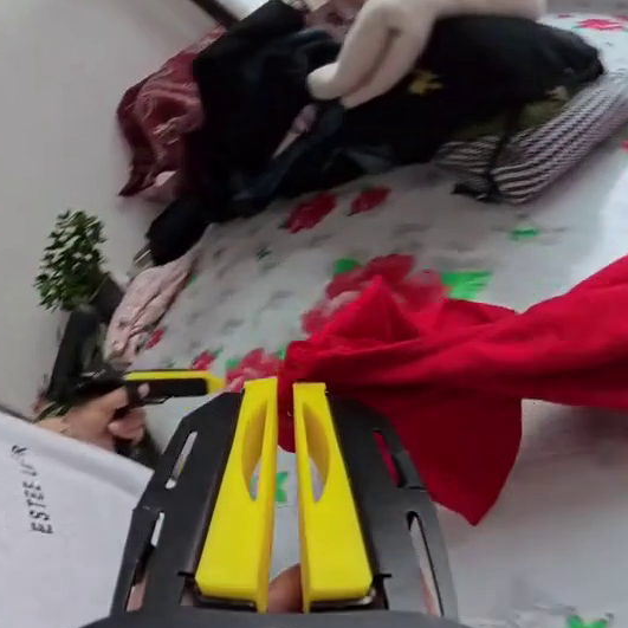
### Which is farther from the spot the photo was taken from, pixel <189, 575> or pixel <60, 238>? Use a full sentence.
When pixel <189, 575> and pixel <60, 238> are compared by camera distance, the farther is pixel <60, 238>.

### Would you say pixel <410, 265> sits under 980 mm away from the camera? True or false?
True

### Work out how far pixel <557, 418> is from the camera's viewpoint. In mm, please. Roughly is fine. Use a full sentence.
Relative to the camera, pixel <557, 418> sits at a depth of 217 mm.

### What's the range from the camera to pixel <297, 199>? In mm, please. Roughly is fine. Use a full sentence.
Pixel <297, 199> lies at roughly 784 mm from the camera.

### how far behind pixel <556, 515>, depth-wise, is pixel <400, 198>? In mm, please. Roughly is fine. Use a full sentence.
Pixel <400, 198> is farther from the camera than pixel <556, 515> by 362 mm.

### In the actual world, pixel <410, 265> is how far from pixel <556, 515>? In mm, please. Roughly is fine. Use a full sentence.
The distance separating pixel <410, 265> and pixel <556, 515> is roughly 318 mm.

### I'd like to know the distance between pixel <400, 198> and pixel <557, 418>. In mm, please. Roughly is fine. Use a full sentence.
Measured point to point, pixel <400, 198> and pixel <557, 418> are 415 mm apart.

